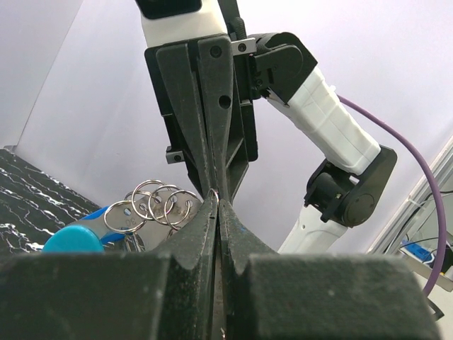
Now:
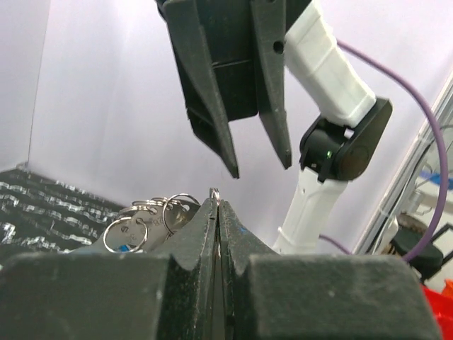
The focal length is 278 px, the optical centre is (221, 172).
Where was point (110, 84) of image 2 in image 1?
[122, 87]
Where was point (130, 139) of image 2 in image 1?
[128, 145]
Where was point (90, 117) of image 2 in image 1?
[93, 115]
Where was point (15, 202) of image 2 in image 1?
out of view
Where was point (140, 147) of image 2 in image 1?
[136, 154]
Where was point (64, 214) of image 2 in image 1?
[42, 206]
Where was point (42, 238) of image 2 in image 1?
[12, 225]
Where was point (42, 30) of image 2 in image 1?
[68, 22]
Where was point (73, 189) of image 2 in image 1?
[57, 182]
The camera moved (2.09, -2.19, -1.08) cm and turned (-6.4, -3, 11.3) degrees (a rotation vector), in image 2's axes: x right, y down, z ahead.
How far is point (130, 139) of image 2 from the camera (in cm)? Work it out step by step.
Match in image 1: (128, 145)
Lens distortion: small
Corrected for the turn = (128, 145) rotated by (6.4, 3, -11.3) degrees = (136, 132)
Disparity in y = 132 - 139 = -7 px, too small to triangulate
Depth by eye ≈ 79.5 cm
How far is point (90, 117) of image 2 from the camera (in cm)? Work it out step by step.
Match in image 1: (93, 115)
Lens distortion: small
Corrected for the turn = (93, 115) rotated by (6.4, 3, -11.3) degrees = (96, 109)
Disparity in y = 109 - 117 = -8 px, too small to triangulate
Depth by eye ≈ 79.7 cm
